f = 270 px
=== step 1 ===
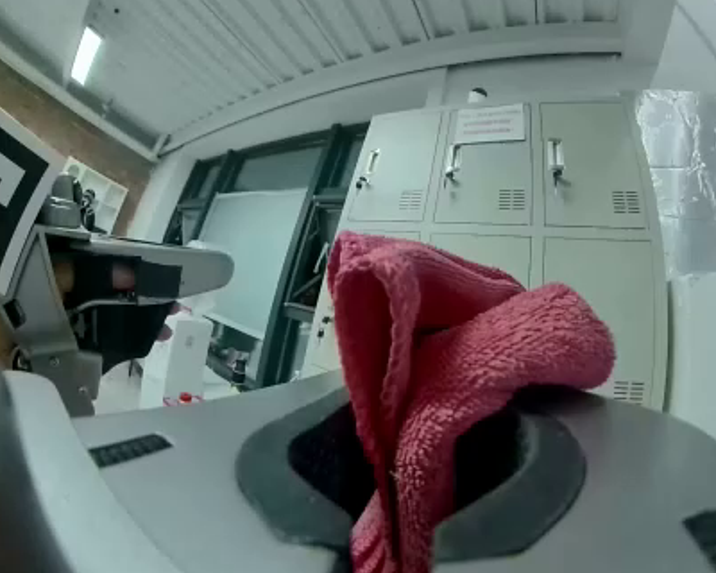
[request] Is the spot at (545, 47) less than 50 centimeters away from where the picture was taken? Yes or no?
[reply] no
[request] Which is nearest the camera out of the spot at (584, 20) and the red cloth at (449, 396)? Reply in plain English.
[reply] In the comparison between the spot at (584, 20) and the red cloth at (449, 396), the closer to the camera is the red cloth at (449, 396).
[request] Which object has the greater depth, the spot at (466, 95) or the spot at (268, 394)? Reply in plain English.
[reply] Ranking the spot at (466, 95) and the spot at (268, 394) by depth, the farther comes out as the spot at (466, 95).
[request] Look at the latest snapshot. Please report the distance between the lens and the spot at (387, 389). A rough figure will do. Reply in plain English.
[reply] Along the camera's viewing axis, the spot at (387, 389) is 8 centimeters out.
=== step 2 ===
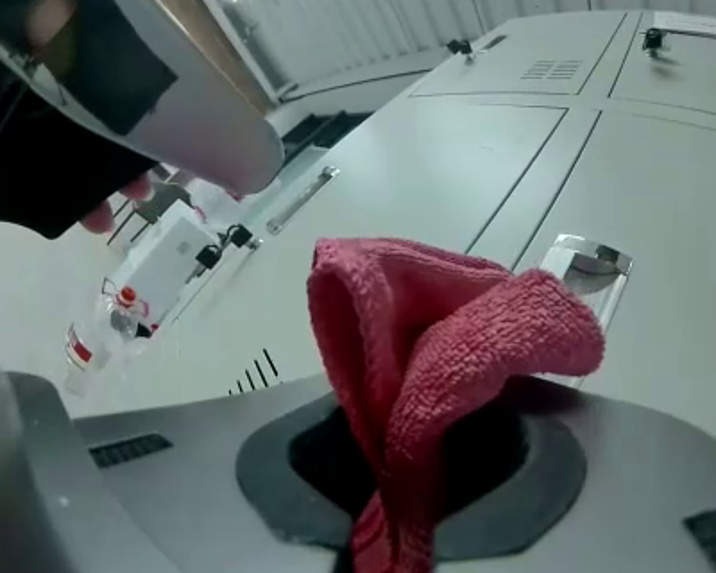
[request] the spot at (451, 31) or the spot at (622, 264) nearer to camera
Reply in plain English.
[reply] Looking at the spot at (451, 31) and the spot at (622, 264), the camera sits closer to the spot at (622, 264).
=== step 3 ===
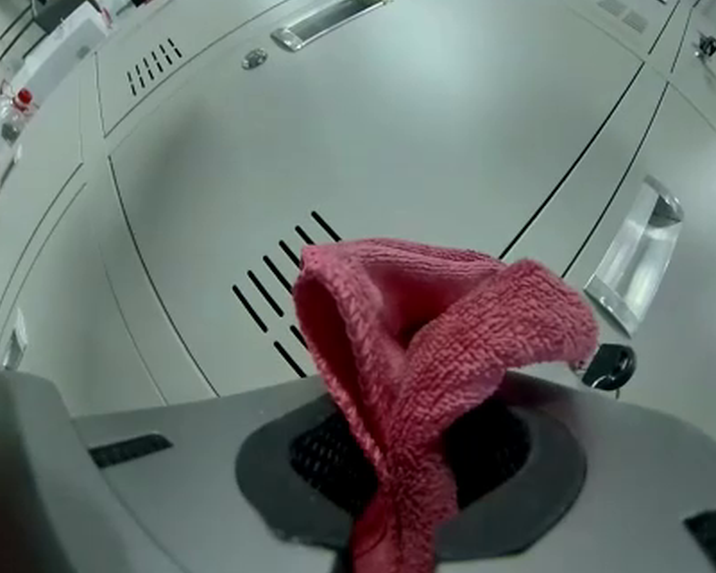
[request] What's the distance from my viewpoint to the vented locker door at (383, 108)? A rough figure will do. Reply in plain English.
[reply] From the lens, the vented locker door at (383, 108) is about 14 centimeters away.
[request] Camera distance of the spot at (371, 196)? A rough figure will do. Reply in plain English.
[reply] The z-distance from the camera to the spot at (371, 196) is 14 centimeters.
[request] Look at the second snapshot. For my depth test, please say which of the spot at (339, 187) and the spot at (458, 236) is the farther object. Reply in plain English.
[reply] Of the spot at (339, 187) and the spot at (458, 236), the more remote from the camera is the spot at (339, 187).
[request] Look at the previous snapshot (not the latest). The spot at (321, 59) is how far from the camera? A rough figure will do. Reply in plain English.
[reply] The distance from the camera to the spot at (321, 59) comes out to 273 centimeters.
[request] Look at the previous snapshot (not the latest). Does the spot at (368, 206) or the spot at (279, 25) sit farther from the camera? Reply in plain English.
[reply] Depth comparison of the spot at (368, 206) and the spot at (279, 25): the farther is the spot at (279, 25).
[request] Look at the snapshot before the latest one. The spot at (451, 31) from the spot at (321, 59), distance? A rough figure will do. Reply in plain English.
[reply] Straight-line distance, the spot at (451, 31) to the spot at (321, 59): 209 centimeters.
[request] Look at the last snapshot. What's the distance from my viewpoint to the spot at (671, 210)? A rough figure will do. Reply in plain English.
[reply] The picture puts the spot at (671, 210) at a depth of 10 centimeters.
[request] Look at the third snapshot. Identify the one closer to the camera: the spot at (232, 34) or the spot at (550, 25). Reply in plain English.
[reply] Depth-wise, of the spot at (232, 34) and the spot at (550, 25), the nearer is the spot at (550, 25).
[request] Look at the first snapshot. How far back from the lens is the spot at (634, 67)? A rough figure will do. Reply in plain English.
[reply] In camera coordinates, the spot at (634, 67) has a depth of 66 centimeters.
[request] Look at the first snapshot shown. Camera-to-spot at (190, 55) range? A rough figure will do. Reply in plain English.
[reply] Measured from the camera, the spot at (190, 55) is 193 centimeters away.
